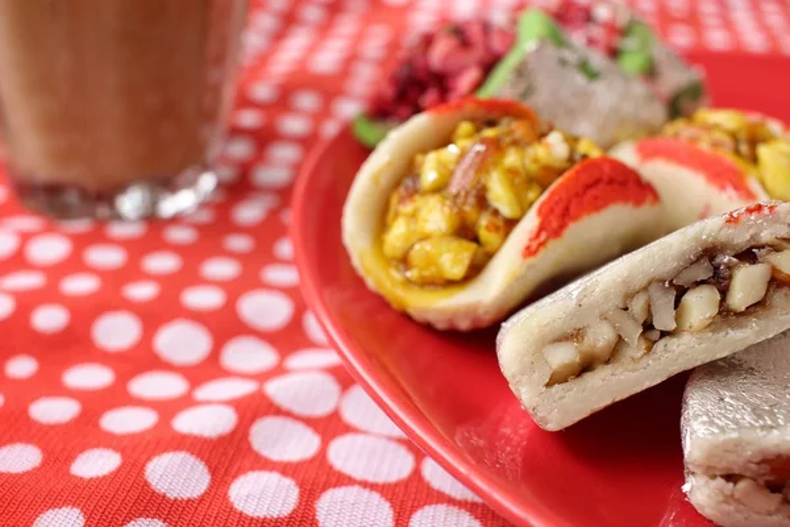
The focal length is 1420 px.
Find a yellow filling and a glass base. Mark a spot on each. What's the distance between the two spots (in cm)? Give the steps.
Yellow filling: at (470, 196), depth ≈ 28.6 cm
Glass base: at (123, 196), depth ≈ 35.2 cm
Difference across the image ≈ 8.3 cm
Depth difference = 35.2 - 28.6 = 6.6 cm
Total distance = √(difference across the image² + depth difference²) = √(8.3² + 6.6²) = 10.6 cm
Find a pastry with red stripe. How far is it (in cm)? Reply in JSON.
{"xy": [487, 212], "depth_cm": 28.5}
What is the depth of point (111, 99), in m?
0.335
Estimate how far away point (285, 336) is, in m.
0.314
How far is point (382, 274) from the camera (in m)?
0.292
